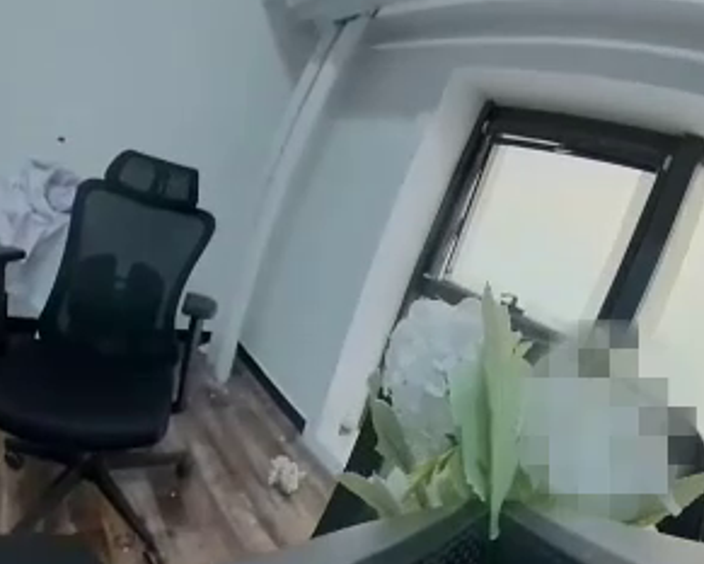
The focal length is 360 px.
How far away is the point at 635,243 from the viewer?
957mm

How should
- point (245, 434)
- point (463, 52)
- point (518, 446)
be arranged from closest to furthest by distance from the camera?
1. point (518, 446)
2. point (463, 52)
3. point (245, 434)

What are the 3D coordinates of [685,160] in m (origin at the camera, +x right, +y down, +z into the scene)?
(1.045, -0.453, 0.851)

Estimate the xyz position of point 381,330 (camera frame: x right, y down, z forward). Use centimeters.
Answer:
(12.5, 21.6, 165.5)

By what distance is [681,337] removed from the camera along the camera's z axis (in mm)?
842

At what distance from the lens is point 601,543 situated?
55 mm

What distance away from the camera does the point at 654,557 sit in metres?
0.044

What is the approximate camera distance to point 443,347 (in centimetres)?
10.7

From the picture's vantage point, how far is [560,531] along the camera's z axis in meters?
0.066

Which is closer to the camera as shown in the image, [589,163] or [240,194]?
[589,163]

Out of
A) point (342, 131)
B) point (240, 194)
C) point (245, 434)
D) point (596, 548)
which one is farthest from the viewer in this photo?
point (240, 194)

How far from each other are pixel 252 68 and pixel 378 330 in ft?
5.028

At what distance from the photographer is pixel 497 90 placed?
4.536 ft

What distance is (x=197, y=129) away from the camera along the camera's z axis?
1.896 meters

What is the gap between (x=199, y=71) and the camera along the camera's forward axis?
1789 millimetres

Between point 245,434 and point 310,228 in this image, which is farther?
point 310,228

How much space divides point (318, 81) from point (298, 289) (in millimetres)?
1005

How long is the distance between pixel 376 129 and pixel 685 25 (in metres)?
1.291

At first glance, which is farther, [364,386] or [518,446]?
[364,386]

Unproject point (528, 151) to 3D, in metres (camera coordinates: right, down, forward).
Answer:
(0.710, -0.581, 1.399)

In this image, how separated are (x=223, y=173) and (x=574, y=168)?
1753 millimetres

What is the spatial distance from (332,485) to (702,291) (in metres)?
1.627

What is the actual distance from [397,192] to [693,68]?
3.673ft
